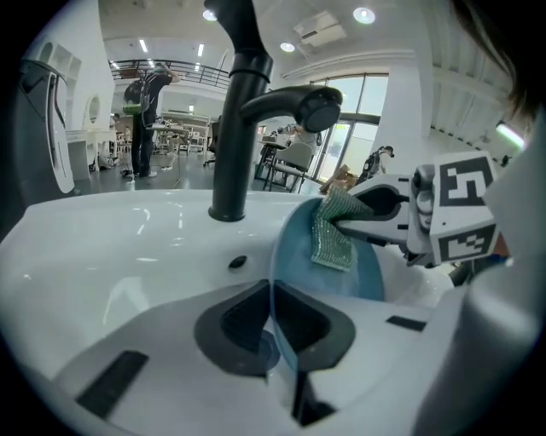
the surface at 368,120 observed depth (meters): 2.7
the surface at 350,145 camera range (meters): 3.3
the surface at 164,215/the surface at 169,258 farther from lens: surface at 164,215
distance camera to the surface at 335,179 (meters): 3.0
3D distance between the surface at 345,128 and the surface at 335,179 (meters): 2.1
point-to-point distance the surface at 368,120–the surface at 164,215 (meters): 4.8
